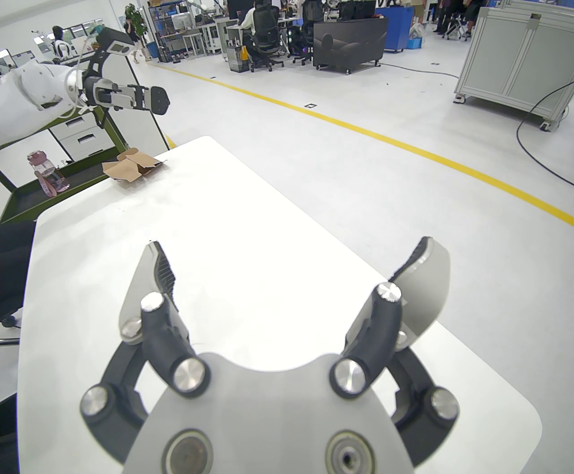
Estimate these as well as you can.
The camera depth at the spot at pixel 55,133 is 124cm.
Of the spot at pixel 463,367 and the spot at pixel 82,243, the camera is closer to the spot at pixel 463,367.
The camera sees the spot at pixel 383,83 at a depth of 275cm.
The range from the camera to the spot at pixel 337,136 is 193cm.
